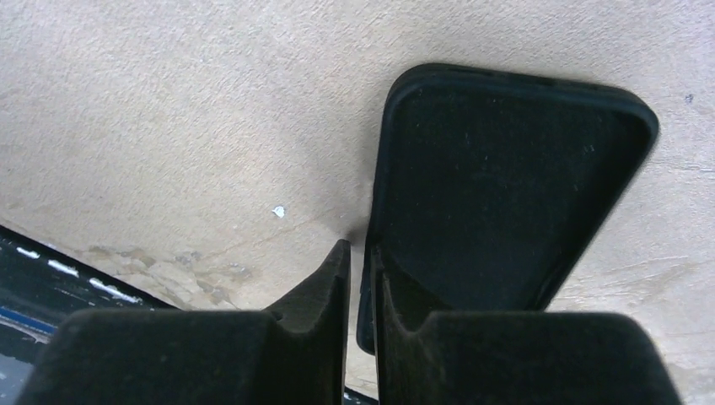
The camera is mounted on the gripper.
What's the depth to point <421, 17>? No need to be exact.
0.10 meters
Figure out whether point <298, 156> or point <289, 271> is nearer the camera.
point <298, 156>
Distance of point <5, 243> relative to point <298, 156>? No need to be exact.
0.14 meters
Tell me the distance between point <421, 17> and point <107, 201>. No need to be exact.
0.13 meters
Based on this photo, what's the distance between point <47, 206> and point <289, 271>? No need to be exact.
0.10 meters
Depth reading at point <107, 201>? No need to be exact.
0.14 meters
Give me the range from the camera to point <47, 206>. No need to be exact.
0.15 meters
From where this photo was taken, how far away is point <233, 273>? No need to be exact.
0.17 meters
